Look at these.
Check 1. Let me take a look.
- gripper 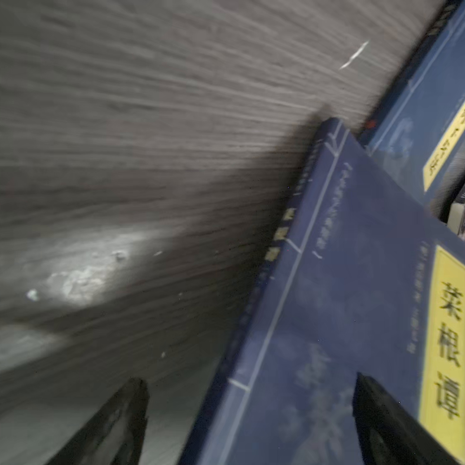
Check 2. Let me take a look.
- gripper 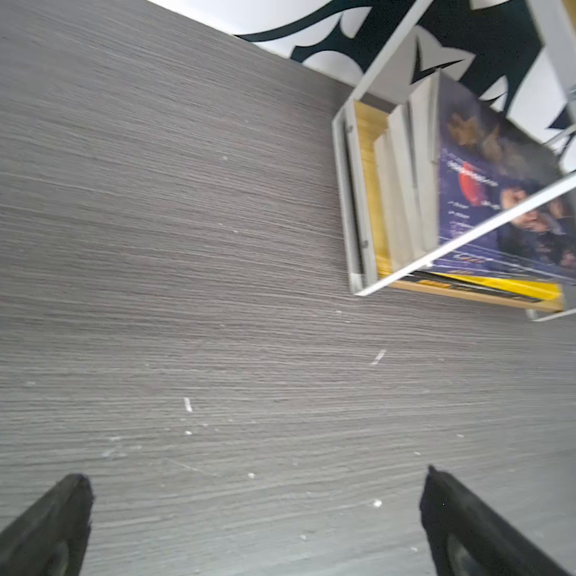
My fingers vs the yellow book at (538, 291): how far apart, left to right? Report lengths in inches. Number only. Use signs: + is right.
11.9
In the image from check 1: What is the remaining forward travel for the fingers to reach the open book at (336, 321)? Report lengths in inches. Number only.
1.2
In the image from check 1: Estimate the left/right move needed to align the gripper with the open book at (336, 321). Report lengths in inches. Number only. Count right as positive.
1.6
